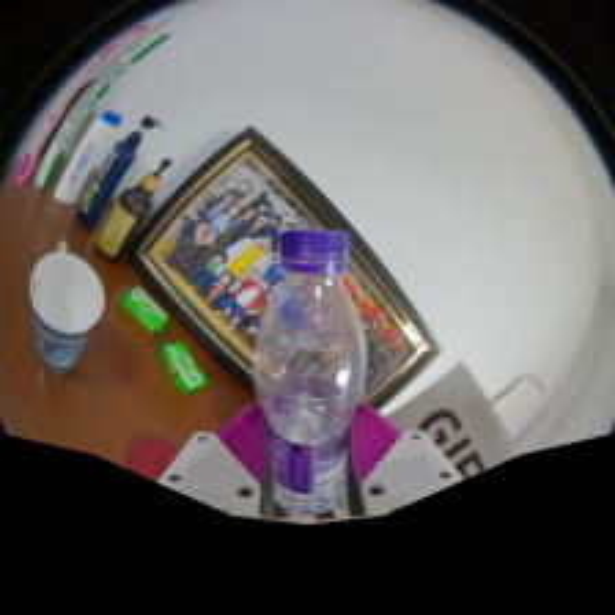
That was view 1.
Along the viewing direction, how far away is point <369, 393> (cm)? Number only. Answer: 48.9
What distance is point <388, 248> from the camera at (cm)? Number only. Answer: 47.3
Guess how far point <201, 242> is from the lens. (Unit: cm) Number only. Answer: 38.5
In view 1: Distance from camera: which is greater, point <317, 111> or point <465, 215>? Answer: point <465, 215>
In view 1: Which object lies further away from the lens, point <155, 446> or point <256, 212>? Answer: point <256, 212>
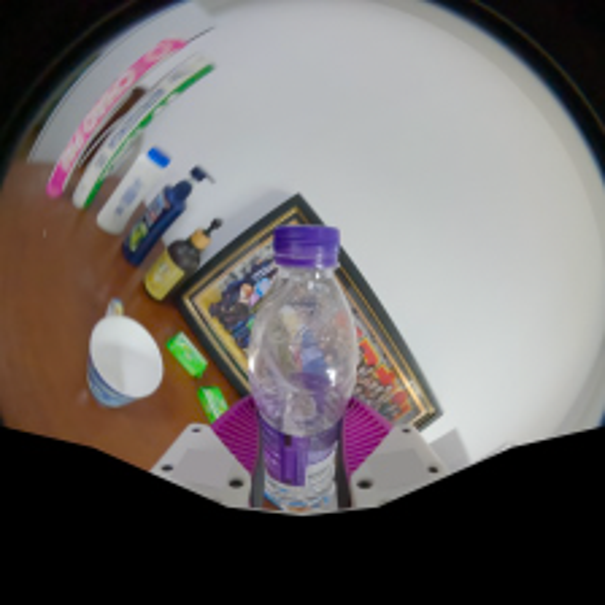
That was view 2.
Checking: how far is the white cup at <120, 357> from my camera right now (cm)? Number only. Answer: 19.7
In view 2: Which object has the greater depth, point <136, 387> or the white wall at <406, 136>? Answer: white wall at <406, 136>
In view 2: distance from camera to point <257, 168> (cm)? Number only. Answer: 48.7
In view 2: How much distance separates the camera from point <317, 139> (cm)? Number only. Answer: 46.0
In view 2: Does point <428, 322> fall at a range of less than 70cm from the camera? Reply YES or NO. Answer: YES
